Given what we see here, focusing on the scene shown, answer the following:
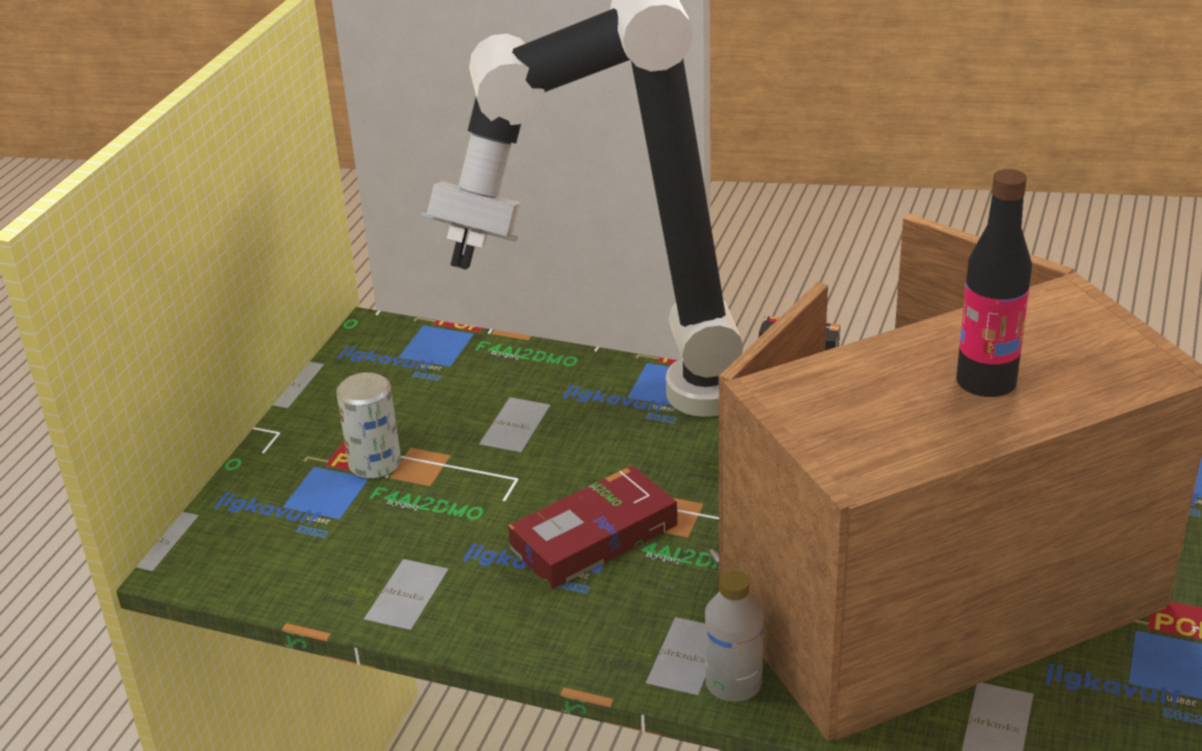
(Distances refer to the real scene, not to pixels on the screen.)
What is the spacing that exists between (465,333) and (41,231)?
2.464ft

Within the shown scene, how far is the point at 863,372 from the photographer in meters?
1.677

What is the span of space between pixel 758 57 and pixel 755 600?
2622mm

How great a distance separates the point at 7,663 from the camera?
297.1cm

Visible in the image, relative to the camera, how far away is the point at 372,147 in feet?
10.940

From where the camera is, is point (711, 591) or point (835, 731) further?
point (711, 591)

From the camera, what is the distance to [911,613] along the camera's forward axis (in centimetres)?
162.5

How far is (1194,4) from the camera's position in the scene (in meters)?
3.861

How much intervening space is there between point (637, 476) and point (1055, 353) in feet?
1.752

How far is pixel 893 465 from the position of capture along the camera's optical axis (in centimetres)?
155.3

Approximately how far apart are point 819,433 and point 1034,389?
0.228 m

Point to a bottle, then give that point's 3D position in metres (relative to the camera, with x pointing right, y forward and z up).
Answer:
(733, 640), at (0.135, 1.681, -0.270)

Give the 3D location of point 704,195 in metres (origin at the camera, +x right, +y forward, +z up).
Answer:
(0.125, 1.986, 0.217)

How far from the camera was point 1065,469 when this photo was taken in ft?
5.285

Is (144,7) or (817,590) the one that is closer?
(817,590)

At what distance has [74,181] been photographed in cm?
172.5

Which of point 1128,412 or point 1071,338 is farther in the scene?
point 1071,338

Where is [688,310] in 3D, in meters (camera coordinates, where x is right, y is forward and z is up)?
(0.110, 2.066, 0.082)
